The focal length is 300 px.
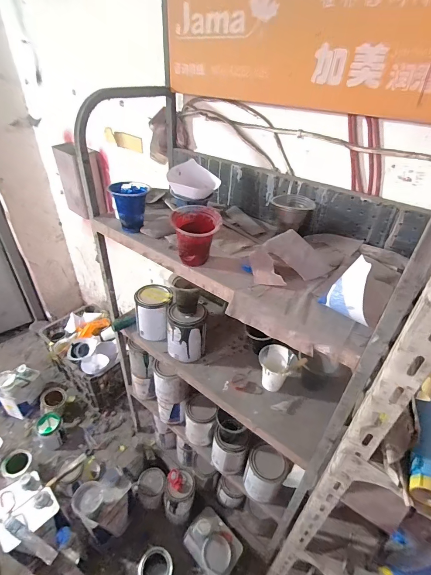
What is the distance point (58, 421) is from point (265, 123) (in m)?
1.429

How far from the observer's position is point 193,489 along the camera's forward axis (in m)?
1.085

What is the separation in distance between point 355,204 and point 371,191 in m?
0.039

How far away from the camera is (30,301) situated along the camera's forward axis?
189.6cm

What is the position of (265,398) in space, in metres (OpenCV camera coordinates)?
(0.125, 0.278, 0.751)

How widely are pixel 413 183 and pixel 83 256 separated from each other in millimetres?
1730

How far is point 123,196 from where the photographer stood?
647 mm

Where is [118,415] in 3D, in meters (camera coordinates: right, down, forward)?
(-0.508, 0.670, 1.577)

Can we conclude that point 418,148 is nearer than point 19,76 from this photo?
Yes

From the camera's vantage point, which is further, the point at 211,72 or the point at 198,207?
the point at 211,72

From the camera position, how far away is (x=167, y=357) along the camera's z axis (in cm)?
83.0

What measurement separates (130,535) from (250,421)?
849 millimetres

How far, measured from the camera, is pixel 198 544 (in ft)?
3.326

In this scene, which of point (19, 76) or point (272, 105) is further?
point (19, 76)

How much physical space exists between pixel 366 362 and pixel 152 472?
3.819 ft

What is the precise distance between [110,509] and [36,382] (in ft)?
2.549

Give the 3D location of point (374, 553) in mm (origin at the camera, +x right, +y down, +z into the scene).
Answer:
(350, 586, 664)

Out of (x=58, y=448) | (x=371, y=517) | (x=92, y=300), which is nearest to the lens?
(x=371, y=517)

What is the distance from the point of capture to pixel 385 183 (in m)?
0.581

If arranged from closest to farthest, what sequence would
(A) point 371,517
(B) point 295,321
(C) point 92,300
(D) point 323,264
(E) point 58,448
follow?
(B) point 295,321 → (D) point 323,264 → (A) point 371,517 → (E) point 58,448 → (C) point 92,300

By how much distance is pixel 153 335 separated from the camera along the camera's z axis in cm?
88.3

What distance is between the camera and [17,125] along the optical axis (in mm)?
1370

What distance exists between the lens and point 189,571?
1.077 meters
